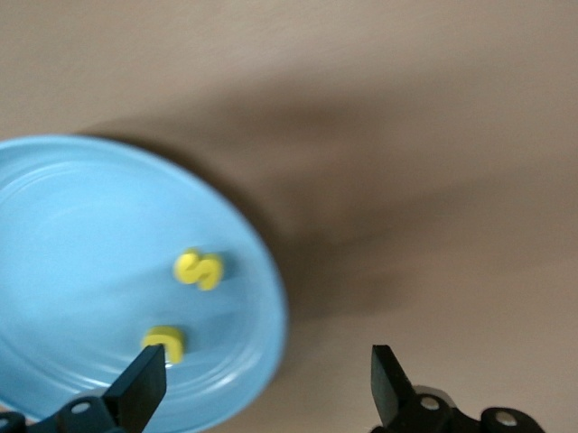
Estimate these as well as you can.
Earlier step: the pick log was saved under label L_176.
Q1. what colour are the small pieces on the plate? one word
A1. Yellow

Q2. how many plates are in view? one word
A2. One

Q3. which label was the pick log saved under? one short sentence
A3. The pick log was saved under L_176.

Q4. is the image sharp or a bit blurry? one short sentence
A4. The image is a bit blurry.

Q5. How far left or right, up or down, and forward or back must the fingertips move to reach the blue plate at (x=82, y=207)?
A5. To get to the blue plate at (x=82, y=207): 0.101 meters left, 0.067 meters up and 0.026 meters forward.

